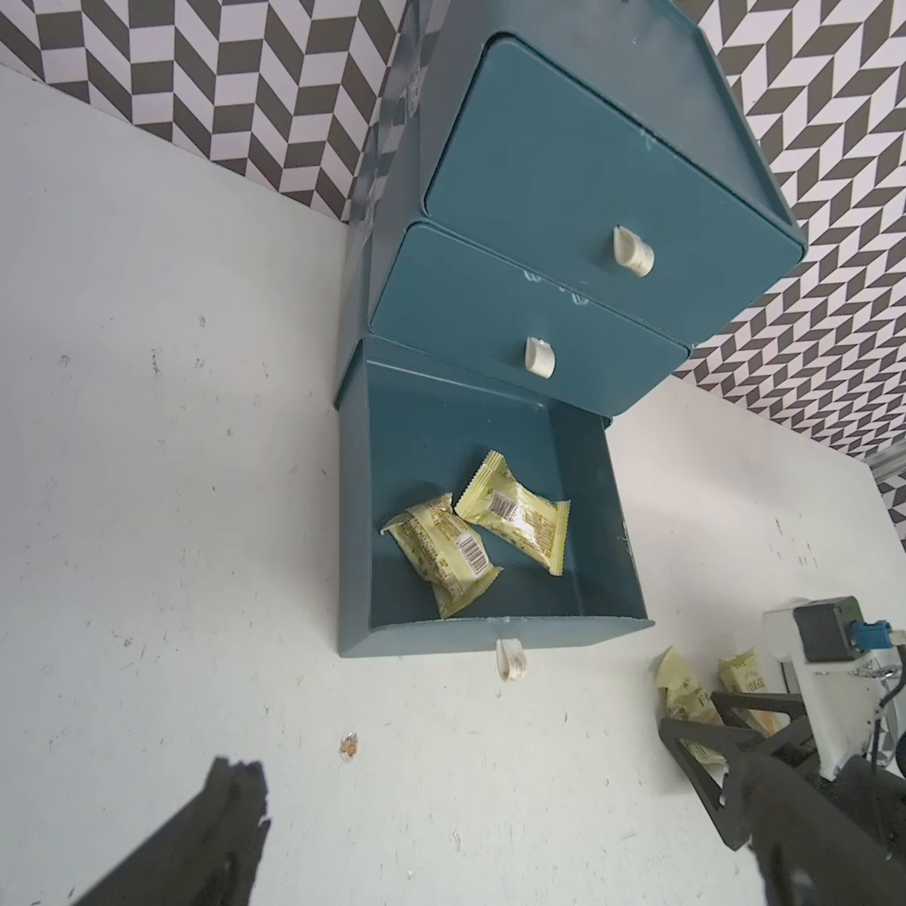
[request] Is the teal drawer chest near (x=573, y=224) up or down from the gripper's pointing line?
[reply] Shift up.
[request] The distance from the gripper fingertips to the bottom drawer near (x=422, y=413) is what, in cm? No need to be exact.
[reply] I'd put it at 32 cm.
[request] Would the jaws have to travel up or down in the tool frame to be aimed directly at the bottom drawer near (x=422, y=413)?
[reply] The gripper should go down.
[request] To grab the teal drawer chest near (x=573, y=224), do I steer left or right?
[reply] Right.
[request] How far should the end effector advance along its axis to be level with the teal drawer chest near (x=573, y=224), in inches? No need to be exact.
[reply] 8 in.
